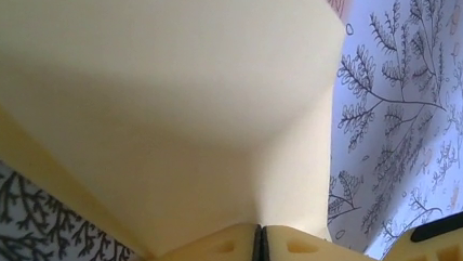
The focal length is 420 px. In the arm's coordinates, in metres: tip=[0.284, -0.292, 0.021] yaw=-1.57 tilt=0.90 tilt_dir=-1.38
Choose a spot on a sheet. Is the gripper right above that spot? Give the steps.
Sheet: at (120, 46)
Going straight down, the gripper lands at: (239, 232)
Offset right in the image ≈ -0.027 m
Offset up in the image ≈ 0.049 m
Image right, in the arm's axes = (cos(yaw), sin(yaw)) = (cos(-1.57), sin(-1.57)) = (0.001, -1.000)
Image up, in the arm's axes = (-sin(yaw), cos(yaw)) = (1.000, 0.001)
Move = offset right × image right + offset up × image up = -0.027 × (0.001, -1.000) + 0.049 × (1.000, 0.001) = (0.049, 0.027) m
Target = tip + move = (0.284, -0.292) + (0.049, 0.027) = (0.333, -0.265) m
Length of the move = √(0.049² + 0.027²) = 0.056 m
Lined up (within 0.02 m)? 0.056 ≥ 0.02, so no
